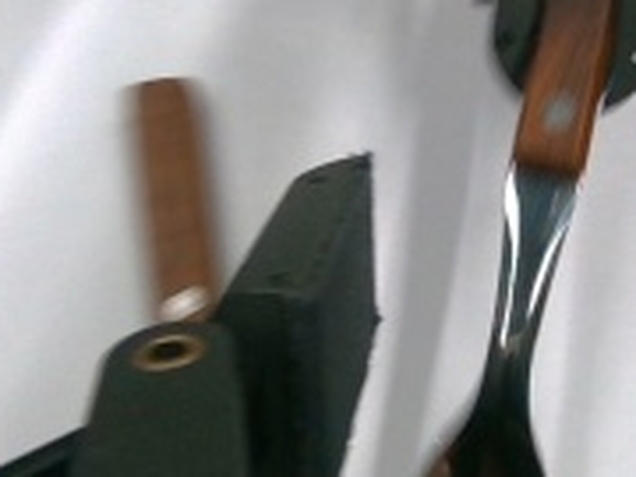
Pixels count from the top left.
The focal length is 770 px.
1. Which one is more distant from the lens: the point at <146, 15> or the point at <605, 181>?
point at <146, 15>
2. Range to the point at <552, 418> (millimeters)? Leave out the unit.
163
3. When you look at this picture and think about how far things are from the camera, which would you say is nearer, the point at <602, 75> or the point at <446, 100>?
point at <602, 75>
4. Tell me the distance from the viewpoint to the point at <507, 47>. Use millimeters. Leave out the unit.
143
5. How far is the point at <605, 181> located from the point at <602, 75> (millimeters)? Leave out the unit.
62
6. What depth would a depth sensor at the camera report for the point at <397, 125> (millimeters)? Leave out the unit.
201
